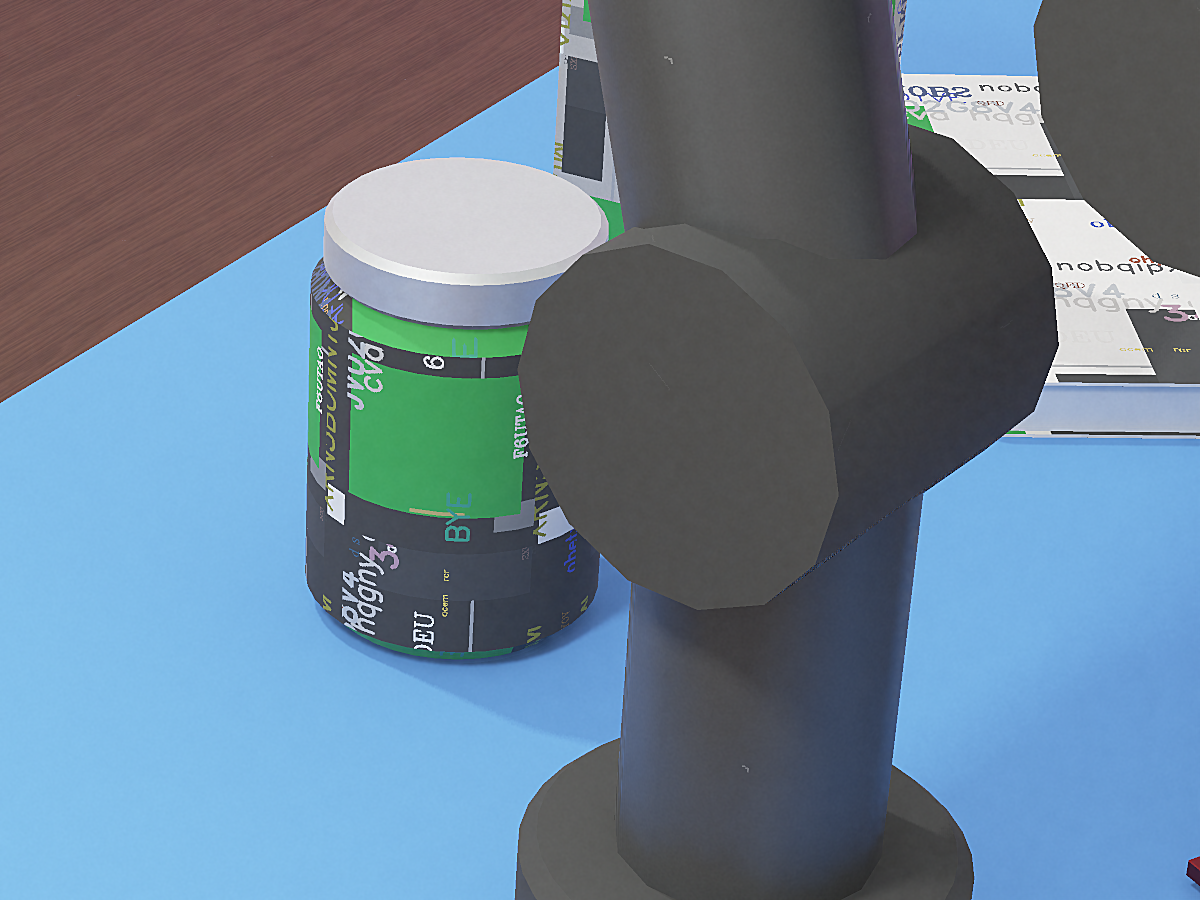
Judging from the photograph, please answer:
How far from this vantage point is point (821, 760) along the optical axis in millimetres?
743

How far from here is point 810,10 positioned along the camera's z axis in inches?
26.56

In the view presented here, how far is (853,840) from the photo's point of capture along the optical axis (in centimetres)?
76.1

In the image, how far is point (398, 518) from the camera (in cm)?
88.2

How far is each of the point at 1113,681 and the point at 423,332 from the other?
0.668ft

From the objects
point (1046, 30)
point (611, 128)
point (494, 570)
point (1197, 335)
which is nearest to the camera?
point (1046, 30)

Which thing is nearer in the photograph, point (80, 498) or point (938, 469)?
point (938, 469)

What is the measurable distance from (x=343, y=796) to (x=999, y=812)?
159 mm

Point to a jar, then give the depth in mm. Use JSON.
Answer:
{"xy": [439, 409], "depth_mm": 864}

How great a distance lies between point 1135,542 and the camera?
3.207ft

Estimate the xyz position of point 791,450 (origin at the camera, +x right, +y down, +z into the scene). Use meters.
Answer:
(0.037, 0.000, 0.680)

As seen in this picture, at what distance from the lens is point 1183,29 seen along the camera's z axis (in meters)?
0.629

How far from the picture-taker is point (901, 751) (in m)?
0.881

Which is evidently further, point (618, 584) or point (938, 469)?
point (618, 584)

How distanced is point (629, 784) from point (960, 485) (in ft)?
0.855

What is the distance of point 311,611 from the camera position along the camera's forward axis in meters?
0.922

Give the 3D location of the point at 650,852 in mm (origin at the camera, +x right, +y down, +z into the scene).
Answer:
(11, 86, 763)

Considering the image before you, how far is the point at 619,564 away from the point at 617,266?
2.59 inches
